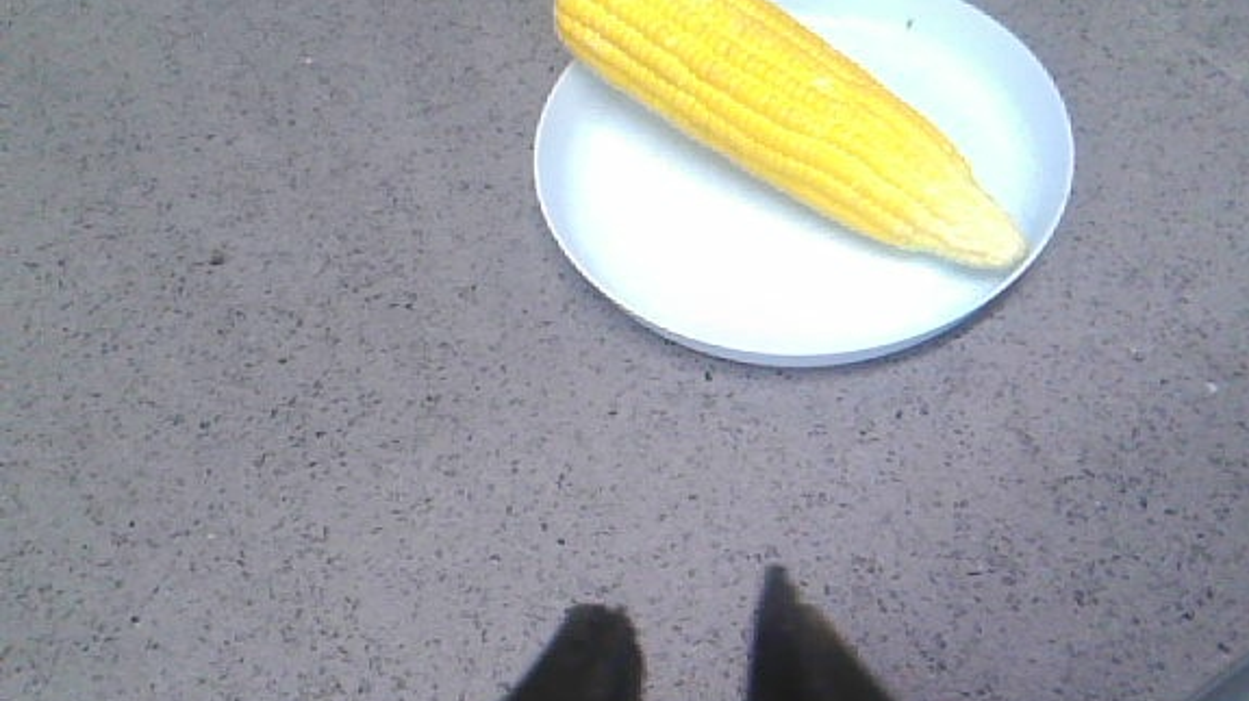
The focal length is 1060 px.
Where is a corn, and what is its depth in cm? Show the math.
Location: (687, 40)
Opposite edges: (754, 172), (834, 51)
Apparent span = √((834 - 754)² + (172 - 51)²) = 145 px
Physical span ≈ 4.5 cm
Depth = focal length · physical span / apparent span = 1060 · 4.5 / 145 = 32.9 cm
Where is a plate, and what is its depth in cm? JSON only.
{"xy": [711, 257], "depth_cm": 36.4}
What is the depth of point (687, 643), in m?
0.30
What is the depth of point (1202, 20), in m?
0.41
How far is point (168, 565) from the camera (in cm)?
31.9
